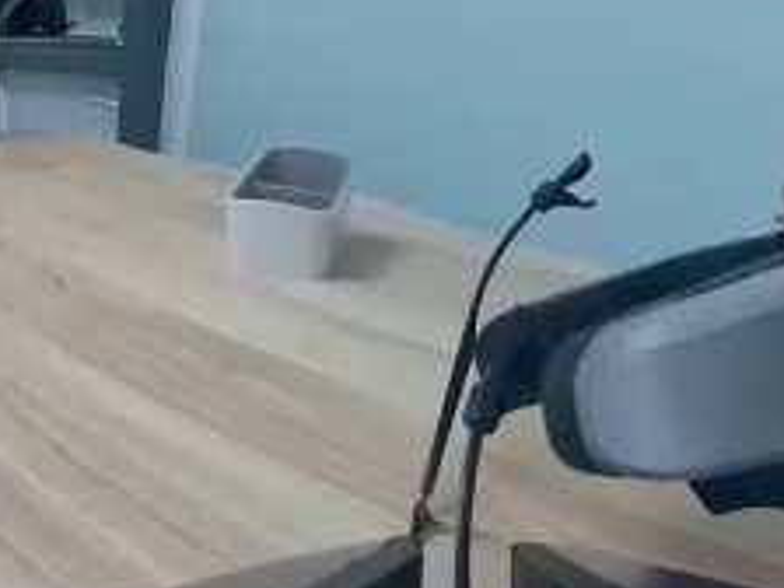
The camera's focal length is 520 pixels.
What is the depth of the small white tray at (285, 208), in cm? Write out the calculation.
True size ≈ 9.9 cm
Opposite edges: (225, 217), (344, 217)
Size in pixels = 344 - 225 = 119 px
Distance from the camera = focal length · true size / size in pixels = 520 · 9.9 / 119 = 43.3 cm
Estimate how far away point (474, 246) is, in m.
0.63
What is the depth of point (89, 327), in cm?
29.3
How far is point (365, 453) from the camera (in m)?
0.25
